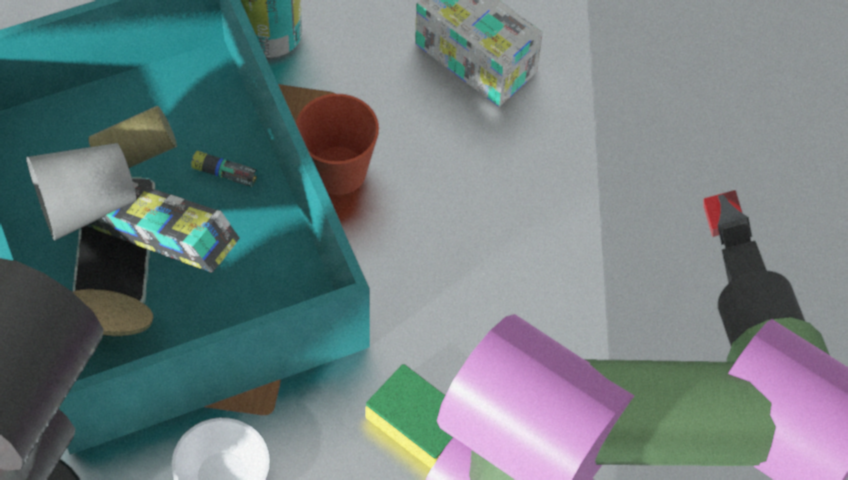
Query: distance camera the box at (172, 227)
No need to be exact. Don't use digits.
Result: One hundred seventy-two centimetres.
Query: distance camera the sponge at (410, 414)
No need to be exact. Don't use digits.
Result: One hundred seventy-three centimetres.
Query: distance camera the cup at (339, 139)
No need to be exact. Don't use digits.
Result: One hundred eighty-nine centimetres.
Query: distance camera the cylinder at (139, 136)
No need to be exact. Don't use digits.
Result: One hundred seventy-seven centimetres.
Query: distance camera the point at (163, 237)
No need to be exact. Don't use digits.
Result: One hundred seventy-two centimetres.
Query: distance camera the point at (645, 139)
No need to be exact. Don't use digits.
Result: Two hundred ninety-four centimetres.
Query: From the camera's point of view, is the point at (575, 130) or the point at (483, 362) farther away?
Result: The point at (575, 130).
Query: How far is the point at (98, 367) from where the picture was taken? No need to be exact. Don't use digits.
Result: One hundred seventy-seven centimetres.
